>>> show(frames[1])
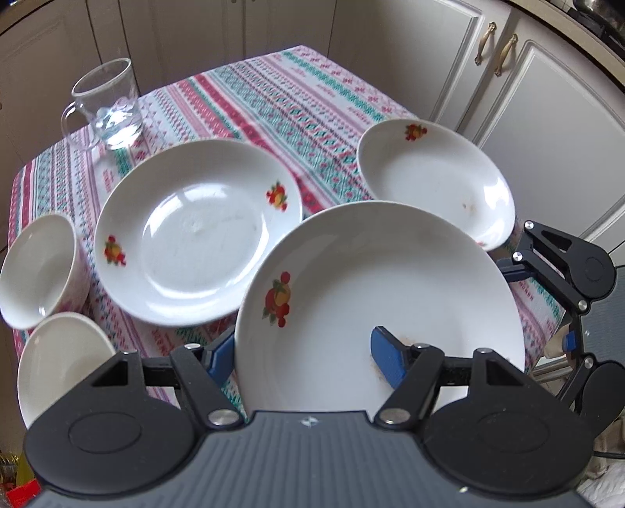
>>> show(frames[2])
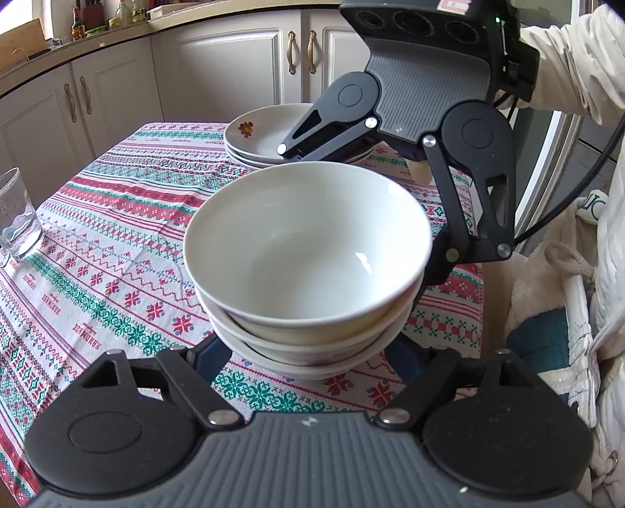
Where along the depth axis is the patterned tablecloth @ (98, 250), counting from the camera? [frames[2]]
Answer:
0.245 meters.
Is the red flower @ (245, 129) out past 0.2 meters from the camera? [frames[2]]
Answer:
yes
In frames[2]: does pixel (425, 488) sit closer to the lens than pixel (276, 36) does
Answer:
yes
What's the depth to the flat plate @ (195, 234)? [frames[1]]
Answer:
I'd say 0.245 meters.
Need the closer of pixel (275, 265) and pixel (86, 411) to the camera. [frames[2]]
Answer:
Should be pixel (86, 411).
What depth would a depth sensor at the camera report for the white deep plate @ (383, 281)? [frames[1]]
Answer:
Close to 0.171 meters.
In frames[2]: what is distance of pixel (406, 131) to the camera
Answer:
The camera is 0.146 meters from pixel (406, 131).
